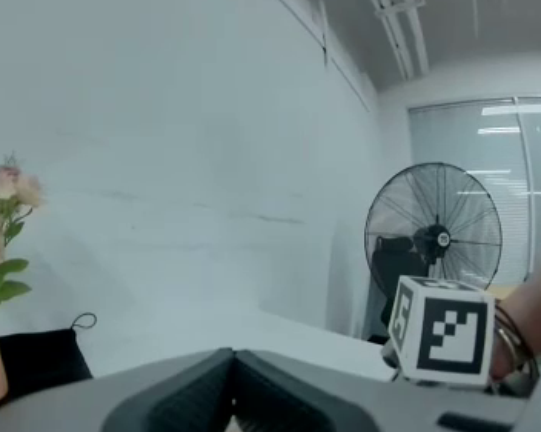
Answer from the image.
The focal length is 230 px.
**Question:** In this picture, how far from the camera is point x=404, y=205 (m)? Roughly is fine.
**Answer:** ~1.21 metres

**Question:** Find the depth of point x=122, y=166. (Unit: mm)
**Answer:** ~423 millimetres

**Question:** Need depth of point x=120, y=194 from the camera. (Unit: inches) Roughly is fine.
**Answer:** ~16 inches

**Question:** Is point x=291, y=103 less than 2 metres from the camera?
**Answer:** Yes

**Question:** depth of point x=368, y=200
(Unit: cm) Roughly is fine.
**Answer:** ~183 centimetres

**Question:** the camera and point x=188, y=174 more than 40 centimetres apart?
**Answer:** Yes

